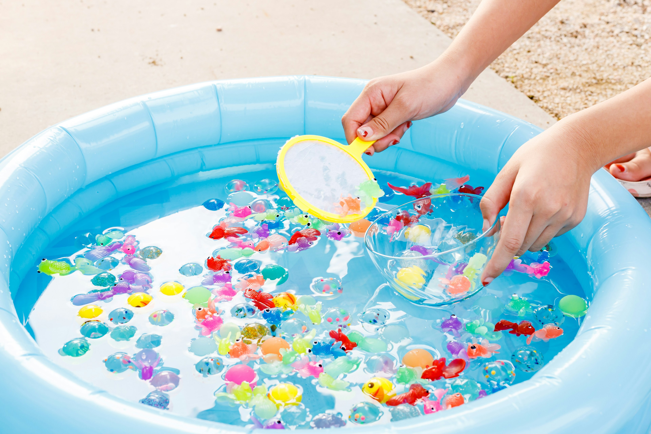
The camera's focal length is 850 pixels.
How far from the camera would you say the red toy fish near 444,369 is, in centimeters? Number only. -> 75.4
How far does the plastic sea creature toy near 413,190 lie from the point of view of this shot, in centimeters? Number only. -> 96.5
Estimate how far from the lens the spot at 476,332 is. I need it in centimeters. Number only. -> 79.5
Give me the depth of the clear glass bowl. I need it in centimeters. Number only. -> 87.3
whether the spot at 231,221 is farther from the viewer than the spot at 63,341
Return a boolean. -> true
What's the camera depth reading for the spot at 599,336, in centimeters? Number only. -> 71.2
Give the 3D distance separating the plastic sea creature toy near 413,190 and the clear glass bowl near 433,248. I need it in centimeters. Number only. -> 11.2
